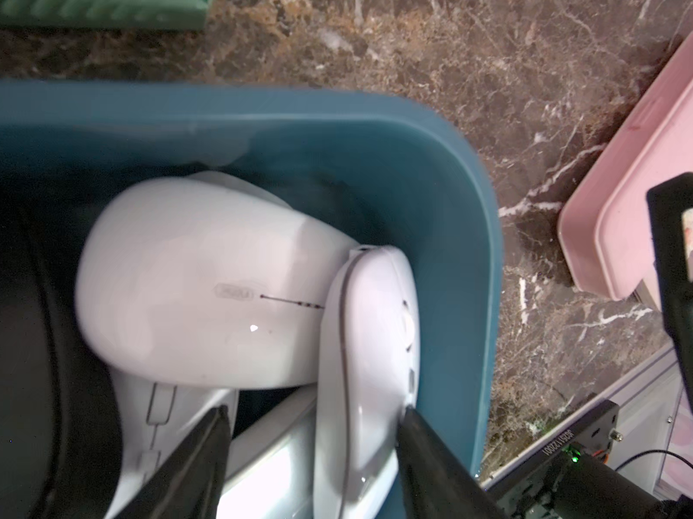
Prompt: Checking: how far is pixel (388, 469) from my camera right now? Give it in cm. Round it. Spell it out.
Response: nine centimetres

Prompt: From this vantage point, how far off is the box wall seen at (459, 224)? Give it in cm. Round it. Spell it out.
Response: ten centimetres

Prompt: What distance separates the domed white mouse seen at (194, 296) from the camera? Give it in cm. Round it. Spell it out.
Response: seven centimetres

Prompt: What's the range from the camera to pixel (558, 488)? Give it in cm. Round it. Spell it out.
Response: thirty centimetres

